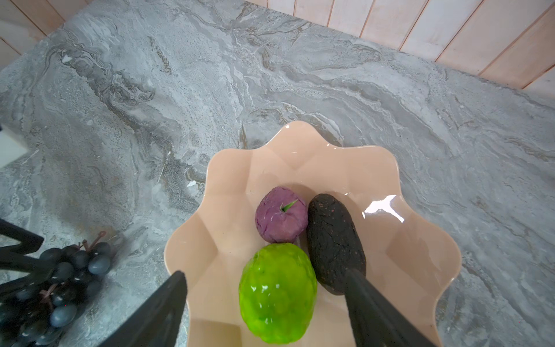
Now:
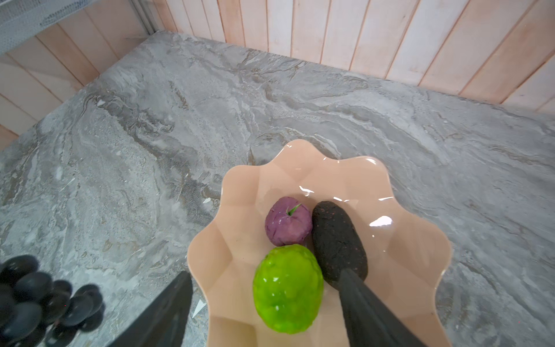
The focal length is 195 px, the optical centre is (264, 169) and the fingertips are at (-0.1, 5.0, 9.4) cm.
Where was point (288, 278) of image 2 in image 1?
[278, 289]
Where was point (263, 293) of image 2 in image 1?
[249, 304]
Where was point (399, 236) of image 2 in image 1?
[402, 237]
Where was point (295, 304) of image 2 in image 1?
[285, 318]
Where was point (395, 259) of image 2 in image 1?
[396, 262]
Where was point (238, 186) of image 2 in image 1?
[227, 173]
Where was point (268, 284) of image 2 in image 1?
[256, 293]
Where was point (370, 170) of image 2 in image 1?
[377, 162]
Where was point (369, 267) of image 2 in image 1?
[367, 271]
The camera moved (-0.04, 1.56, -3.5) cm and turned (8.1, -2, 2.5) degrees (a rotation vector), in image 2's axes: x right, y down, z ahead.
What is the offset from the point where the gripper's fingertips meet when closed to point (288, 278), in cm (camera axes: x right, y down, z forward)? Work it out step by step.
Same point in image 1: (278, 289)
Lens distortion: small
Corrected for the turn = (278, 289) rotated by (-8.1, 2, -2.5) degrees = (293, 331)
Shift in y = 331 − 278 = 53 px
Pixels from centre = 331 − 169 = 162 px
Depth = (focal length × move down − pixels from centre × move ahead) ÷ shift = (195 × 1.56 − 162 × (-3.5)) ÷ 53 = (304.2 − (-567)) ÷ 53 = 871.2 ÷ 53 = 16.4 cm
Right of the camera ≈ 2.0 cm
Down from the camera ≈ 8.6 cm
From the fingertips = (right, down, depth) − fingertips = (2.0, 8.6, 16.4) − (-0.1, 5.0, 9.4) = (2.1, 3.6, 7.0) cm
Between the fingers? no
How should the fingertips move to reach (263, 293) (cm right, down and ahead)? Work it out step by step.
Same point in image 1: (249, 304)
Lens distortion: small
Corrected for the turn = (249, 304) rotated by (-8.1, 2, -2.5) degrees = (262, 350)
Shift in y = 350 − 293 = 57 px
Pixels from centre = 350 − 169 = 181 px
Depth = (focal length × move down − pixels from centre × move ahead) ÷ shift = (195 × 1.56 − 181 × (-3.5)) ÷ 57 = (304.2 − (-633.5)) ÷ 57 = 937.7 ÷ 57 = 16.5 cm
Right of the camera ≈ -0.1 cm
Down from the camera ≈ 9.8 cm
From the fingertips = (right, down, depth) − fingertips = (-0.1, 9.8, 16.5) − (-0.1, 5.0, 9.4) = (0.0, 4.8, 7.1) cm
Between the fingers? no
